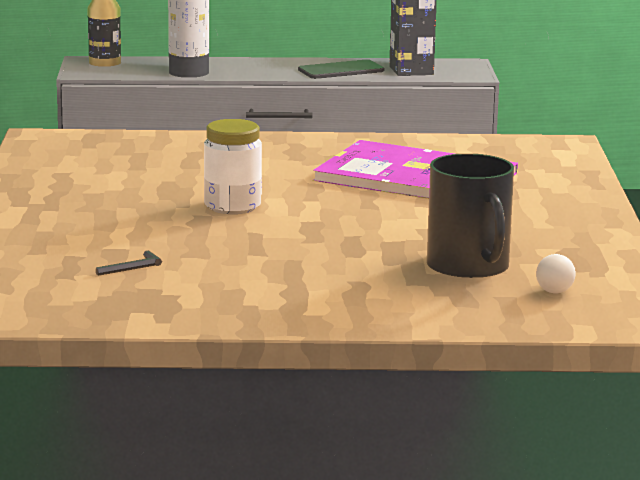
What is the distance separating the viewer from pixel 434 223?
202.7cm

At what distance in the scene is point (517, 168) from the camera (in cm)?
236.1

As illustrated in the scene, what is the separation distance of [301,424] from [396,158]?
1151mm

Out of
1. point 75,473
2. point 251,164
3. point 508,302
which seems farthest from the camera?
point 75,473

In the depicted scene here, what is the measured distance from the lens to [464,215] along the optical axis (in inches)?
78.79

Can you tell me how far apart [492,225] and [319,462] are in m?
1.35

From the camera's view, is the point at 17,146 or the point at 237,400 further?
the point at 237,400

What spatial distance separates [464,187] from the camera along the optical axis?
6.534ft

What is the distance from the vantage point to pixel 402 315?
6.302 ft

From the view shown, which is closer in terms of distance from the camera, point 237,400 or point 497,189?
point 497,189

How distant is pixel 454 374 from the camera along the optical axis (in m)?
3.65

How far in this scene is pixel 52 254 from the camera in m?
2.07

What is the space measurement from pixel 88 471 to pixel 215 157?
47.13 inches

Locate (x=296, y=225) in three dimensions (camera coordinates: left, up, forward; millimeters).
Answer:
(26, 16, 2169)

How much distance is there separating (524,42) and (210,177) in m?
2.50

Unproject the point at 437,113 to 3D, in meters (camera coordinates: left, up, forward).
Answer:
(-0.221, 0.237, 3.668)

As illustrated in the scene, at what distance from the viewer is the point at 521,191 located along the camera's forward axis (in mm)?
2297
